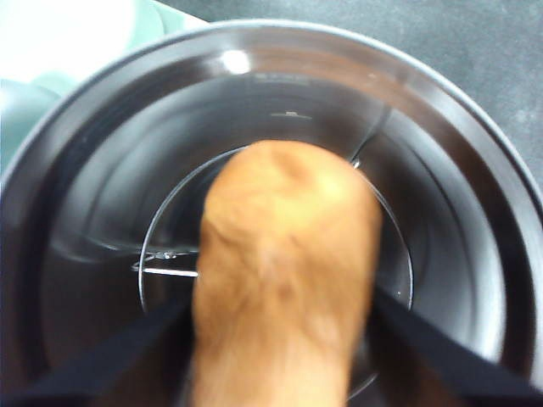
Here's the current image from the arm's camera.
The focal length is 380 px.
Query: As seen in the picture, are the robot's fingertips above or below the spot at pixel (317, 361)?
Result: In the picture, the robot's fingertips are above the spot at pixel (317, 361).
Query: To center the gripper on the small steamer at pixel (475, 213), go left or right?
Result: For the small steamer at pixel (475, 213), it's right.
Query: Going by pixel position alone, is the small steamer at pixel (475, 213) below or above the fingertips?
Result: In the photo, the small steamer at pixel (475, 213) is above the fingertips.
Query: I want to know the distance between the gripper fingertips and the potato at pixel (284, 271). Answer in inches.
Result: The potato at pixel (284, 271) is 1.6 in away.
